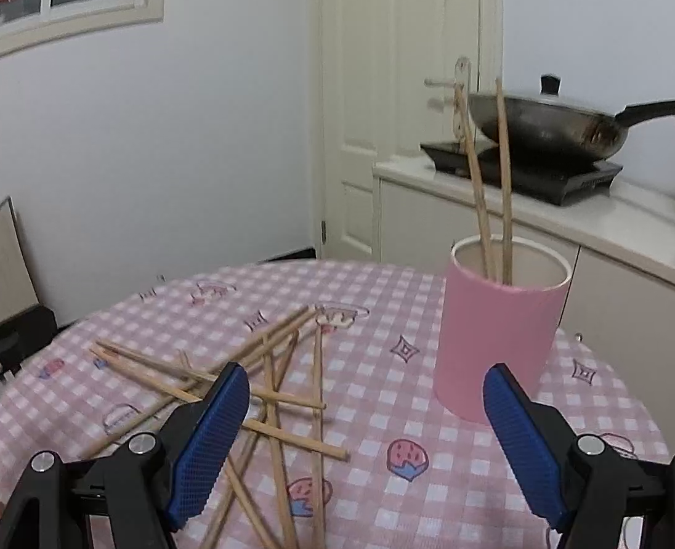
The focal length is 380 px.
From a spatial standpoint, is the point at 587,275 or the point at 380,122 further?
the point at 380,122

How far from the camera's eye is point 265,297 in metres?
0.399

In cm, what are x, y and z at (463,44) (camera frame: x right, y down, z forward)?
(35.1, -66.1, 91.0)

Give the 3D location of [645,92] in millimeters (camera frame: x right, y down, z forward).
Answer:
(660, -399, 555)

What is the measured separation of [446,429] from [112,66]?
61.98 inches

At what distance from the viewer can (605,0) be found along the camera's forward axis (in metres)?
0.536

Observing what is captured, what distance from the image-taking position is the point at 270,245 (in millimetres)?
1824

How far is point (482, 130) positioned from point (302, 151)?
1209mm

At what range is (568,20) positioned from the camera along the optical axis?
63.6 cm

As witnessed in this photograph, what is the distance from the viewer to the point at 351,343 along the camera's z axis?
1.068 ft

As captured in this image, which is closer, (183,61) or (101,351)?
(101,351)

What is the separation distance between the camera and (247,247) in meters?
1.757

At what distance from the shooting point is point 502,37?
0.805m

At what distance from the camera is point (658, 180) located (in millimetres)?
606

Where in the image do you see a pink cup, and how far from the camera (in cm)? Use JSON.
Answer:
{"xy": [496, 337], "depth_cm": 20.4}

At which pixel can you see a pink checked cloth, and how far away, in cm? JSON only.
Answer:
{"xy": [428, 546], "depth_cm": 16.0}

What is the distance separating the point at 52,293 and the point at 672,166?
2.095 metres

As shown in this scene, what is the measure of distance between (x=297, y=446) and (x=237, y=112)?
1531 mm

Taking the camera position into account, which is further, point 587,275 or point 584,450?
point 587,275
